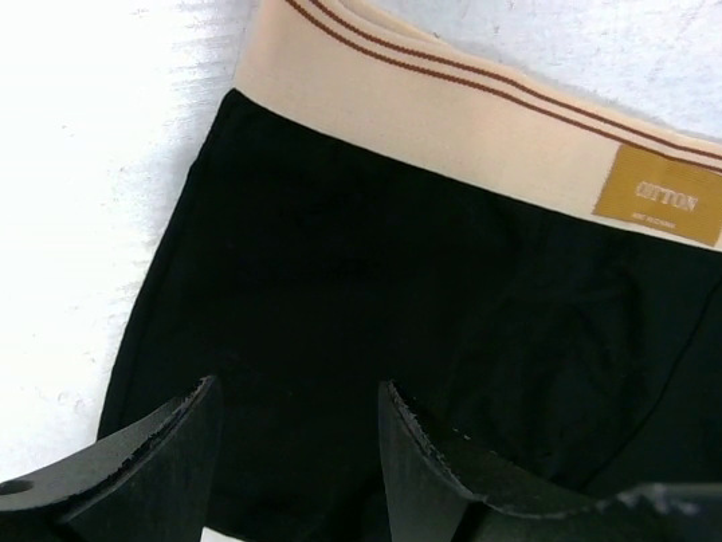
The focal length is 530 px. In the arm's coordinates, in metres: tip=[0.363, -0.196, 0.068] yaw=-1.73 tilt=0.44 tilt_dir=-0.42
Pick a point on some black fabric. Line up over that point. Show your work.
Black fabric: pixel (324, 268)
Spot straight below the gripper: (290, 310)
Error right in the image ≈ 0.012 m
Error up in the image ≈ 0.016 m
Image right, in the arm's axes = (cos(yaw), sin(yaw)) = (cos(-1.73), sin(-1.73)) = (-0.159, -0.987)
Image up, in the arm's axes = (-sin(yaw), cos(yaw)) = (0.987, -0.159)
Move = error right × image right + error up × image up = 0.012 × (-0.159, -0.987) + 0.016 × (0.987, -0.159) = (0.014, -0.014) m
New position = tip + move = (0.363, -0.196) + (0.014, -0.014) = (0.377, -0.210) m
Length of the move = √(0.014² + (-0.014)²) = 0.01980 m
Already lined up (within 0.02 m)? 0.01980 < 0.02, so yes
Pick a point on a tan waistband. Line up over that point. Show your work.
Tan waistband: pixel (341, 67)
Spot straight below the gripper: (290, 310)
Error right in the image ≈ 0.016 m
Error up in the image ≈ 0.082 m
Image right, in the arm's axes = (cos(yaw), sin(yaw)) = (cos(-1.73), sin(-1.73)) = (-0.159, -0.987)
Image up, in the arm's axes = (-sin(yaw), cos(yaw)) = (0.987, -0.159)
Move = error right × image right + error up × image up = 0.016 × (-0.159, -0.987) + 0.082 × (0.987, -0.159) = (0.078, -0.029) m
New position = tip + move = (0.363, -0.196) + (0.078, -0.029) = (0.441, -0.225) m
Length of the move = √(0.078² + (-0.029)²) = 0.083 m
Already lined up (within 0.02 m)? 0.083 ≥ 0.02, so no
